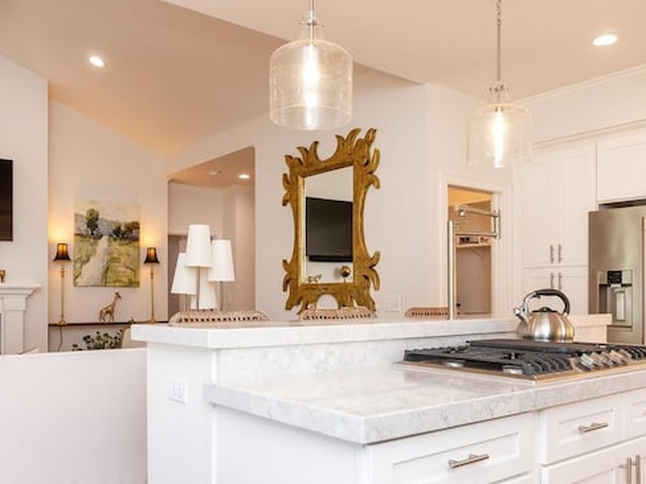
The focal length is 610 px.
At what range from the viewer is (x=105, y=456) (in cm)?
330

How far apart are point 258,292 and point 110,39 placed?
2684mm

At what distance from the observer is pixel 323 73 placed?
2.15 meters

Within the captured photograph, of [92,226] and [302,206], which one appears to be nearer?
[302,206]

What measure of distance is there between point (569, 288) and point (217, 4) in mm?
3183

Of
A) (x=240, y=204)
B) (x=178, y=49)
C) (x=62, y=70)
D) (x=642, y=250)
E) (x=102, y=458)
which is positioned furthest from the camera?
(x=240, y=204)

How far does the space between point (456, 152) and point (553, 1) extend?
5.22ft

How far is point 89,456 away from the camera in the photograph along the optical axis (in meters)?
3.26

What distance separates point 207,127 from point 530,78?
366cm

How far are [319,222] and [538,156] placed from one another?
75.2 inches

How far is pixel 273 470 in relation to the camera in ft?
4.94

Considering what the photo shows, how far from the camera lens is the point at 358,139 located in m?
5.00

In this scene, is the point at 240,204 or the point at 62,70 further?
the point at 240,204

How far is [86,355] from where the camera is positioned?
330 cm

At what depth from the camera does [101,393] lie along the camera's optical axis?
3315mm

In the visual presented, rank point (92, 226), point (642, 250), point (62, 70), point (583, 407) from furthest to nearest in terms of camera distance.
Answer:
point (92, 226), point (62, 70), point (642, 250), point (583, 407)

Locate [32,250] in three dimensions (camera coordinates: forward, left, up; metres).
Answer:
(6.41, 3.01, -0.09)

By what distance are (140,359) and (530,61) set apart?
10.1ft

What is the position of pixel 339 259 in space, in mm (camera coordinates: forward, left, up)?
(5173, -143, -152)

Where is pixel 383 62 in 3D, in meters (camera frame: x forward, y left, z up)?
(4.01, -0.40, 1.19)

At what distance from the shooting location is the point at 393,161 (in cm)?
467

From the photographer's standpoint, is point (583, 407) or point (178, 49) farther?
point (178, 49)

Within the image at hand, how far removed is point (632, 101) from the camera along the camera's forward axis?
4.15m
